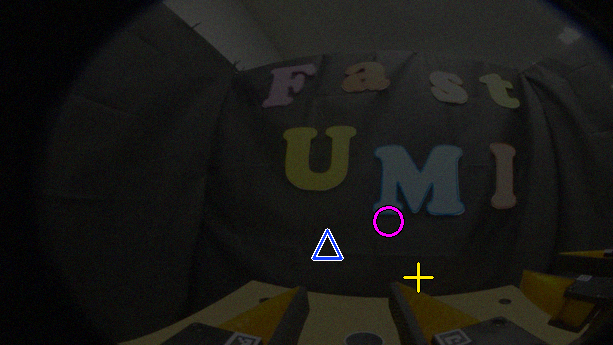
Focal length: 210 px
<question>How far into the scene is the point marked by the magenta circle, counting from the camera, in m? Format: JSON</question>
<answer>{"answer_m": 0.474}</answer>
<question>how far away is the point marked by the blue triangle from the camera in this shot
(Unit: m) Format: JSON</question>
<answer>{"answer_m": 0.511}</answer>
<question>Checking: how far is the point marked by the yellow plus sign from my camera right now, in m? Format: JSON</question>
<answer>{"answer_m": 0.420}</answer>
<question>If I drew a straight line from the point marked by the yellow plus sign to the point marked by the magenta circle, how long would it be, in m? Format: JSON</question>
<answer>{"answer_m": 0.206}</answer>
